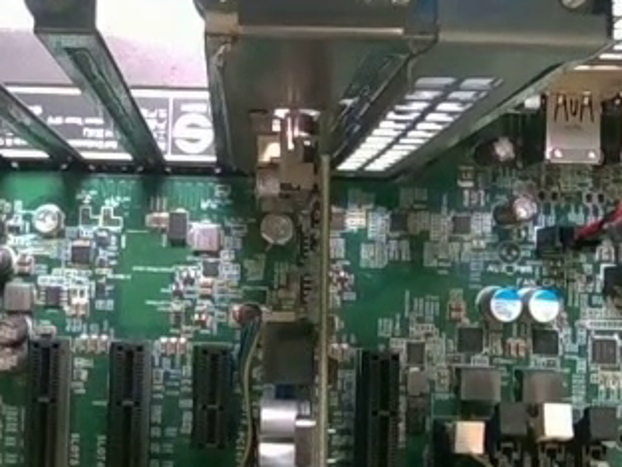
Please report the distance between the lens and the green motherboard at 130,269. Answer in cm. ~19.6 centimetres
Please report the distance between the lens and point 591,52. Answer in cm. ~9.9 centimetres
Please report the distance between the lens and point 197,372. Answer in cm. ~19.1 centimetres
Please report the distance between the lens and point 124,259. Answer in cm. ~19.6 centimetres
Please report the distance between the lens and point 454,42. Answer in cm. ~9.6 centimetres
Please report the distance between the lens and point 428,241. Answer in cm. ~20.5 centimetres
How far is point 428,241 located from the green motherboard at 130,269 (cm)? ~7.6 centimetres
